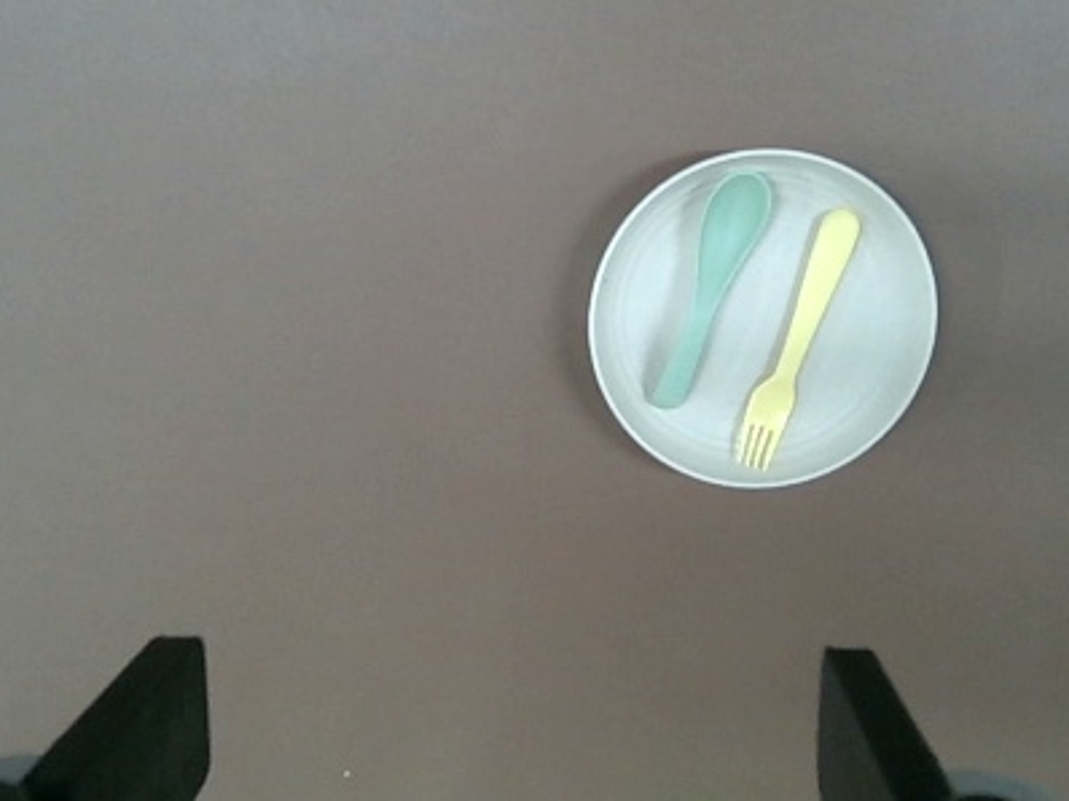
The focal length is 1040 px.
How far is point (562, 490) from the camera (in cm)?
64.0
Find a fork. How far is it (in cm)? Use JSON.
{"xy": [772, 401], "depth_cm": 62.2}
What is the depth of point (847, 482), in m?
0.64
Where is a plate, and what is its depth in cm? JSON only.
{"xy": [868, 361], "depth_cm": 62.0}
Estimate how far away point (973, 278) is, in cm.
61.5
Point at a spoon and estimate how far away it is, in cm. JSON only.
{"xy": [737, 213], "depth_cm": 59.3}
